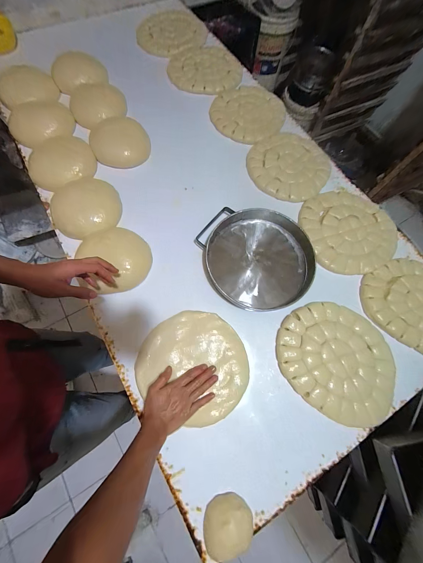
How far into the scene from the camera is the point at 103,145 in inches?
33.15

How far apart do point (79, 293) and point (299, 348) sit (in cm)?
54.6

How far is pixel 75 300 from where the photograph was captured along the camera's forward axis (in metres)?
1.399

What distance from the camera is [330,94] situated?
1.262 meters

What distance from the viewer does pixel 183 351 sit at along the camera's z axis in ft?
1.805

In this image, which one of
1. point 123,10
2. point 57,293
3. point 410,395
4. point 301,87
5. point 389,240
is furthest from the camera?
point 301,87

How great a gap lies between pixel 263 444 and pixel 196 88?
123.7cm

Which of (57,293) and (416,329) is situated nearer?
(57,293)

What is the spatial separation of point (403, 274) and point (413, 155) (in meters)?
0.901

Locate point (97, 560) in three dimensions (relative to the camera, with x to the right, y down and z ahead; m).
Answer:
(-0.126, 0.309, 0.234)

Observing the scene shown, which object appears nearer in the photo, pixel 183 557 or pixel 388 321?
pixel 388 321

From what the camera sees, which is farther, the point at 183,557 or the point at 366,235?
the point at 183,557

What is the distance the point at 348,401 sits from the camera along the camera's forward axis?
53.6 cm

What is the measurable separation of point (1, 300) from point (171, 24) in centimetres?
170.8

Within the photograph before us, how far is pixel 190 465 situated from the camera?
0.502 meters

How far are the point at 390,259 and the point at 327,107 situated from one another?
1.213 m

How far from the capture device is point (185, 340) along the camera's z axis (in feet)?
1.830

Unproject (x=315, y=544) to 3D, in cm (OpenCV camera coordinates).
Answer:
(56.0, 142.4, 114.4)

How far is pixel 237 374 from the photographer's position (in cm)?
53.5

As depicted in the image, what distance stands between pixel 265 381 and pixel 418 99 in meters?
1.764

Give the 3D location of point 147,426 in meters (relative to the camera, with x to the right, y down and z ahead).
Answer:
(-0.132, 0.300, 0.438)

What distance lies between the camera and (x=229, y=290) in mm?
634

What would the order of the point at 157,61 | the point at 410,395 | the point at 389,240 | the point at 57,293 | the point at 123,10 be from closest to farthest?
the point at 57,293, the point at 410,395, the point at 389,240, the point at 157,61, the point at 123,10
